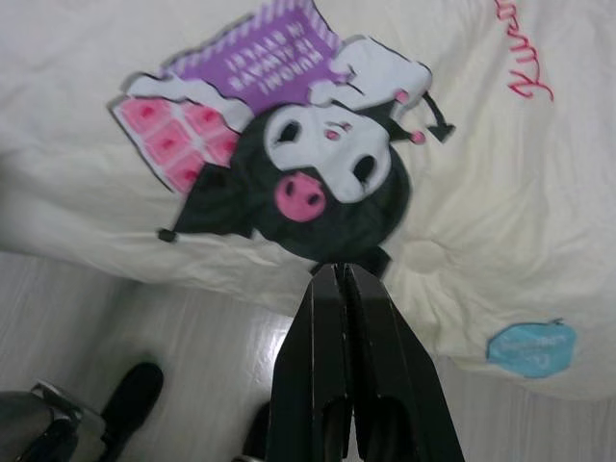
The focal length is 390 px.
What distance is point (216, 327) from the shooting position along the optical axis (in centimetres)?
71.9

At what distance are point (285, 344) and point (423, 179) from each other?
0.266m

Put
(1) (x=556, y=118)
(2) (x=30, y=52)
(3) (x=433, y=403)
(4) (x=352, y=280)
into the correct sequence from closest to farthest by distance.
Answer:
(3) (x=433, y=403) → (4) (x=352, y=280) → (2) (x=30, y=52) → (1) (x=556, y=118)

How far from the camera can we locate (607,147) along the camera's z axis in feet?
1.107

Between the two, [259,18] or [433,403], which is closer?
[433,403]

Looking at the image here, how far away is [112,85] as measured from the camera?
0.944ft

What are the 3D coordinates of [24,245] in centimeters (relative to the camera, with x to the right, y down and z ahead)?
(-24.2, 1.5, 33.8)

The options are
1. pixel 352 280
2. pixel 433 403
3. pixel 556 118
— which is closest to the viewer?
pixel 433 403

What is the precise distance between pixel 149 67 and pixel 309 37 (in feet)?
0.416

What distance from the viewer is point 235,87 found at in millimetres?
299

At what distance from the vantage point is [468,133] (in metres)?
0.327

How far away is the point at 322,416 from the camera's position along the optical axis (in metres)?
0.063

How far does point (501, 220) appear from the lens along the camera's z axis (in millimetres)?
323

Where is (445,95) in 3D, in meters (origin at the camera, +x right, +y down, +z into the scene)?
(0.118, -0.112, 0.327)

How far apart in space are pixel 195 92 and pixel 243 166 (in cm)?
6.5

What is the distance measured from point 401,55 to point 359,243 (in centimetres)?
16.1

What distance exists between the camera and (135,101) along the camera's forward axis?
289 mm

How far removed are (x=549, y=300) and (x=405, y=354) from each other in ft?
1.068

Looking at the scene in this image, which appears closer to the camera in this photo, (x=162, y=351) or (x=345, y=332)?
(x=345, y=332)

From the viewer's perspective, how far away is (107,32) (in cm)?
29.0

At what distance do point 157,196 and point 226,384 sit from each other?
1.620ft

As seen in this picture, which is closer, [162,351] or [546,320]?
[546,320]

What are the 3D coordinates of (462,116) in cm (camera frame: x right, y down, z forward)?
(13.3, -9.4, 32.8)
